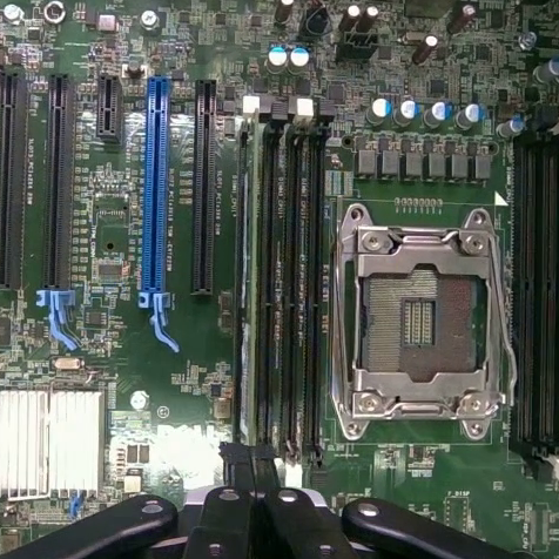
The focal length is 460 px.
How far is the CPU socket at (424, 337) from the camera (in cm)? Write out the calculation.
True size ≈ 8.3 cm
Edges: (424, 228), (424, 418)
Size in the image = 418 − 228 = 190 px
Distance = focal length × true size / size in the image = 460 × 8.3 / 190 = 20.1 cm
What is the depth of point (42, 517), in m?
0.20
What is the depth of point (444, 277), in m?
0.20
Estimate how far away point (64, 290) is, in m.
0.19
